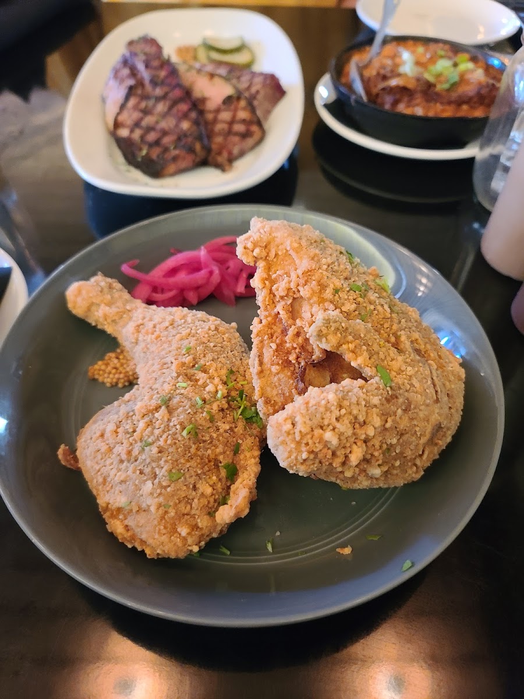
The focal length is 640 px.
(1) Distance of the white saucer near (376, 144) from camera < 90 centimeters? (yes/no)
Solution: yes
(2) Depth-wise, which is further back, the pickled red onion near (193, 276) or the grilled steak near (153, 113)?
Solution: the grilled steak
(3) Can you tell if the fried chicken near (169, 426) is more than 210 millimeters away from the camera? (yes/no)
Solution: yes
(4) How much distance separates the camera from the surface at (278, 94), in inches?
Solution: around 23.3 inches
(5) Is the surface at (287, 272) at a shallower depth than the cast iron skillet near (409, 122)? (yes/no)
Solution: yes
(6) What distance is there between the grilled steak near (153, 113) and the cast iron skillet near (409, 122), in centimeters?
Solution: around 21.3 centimeters
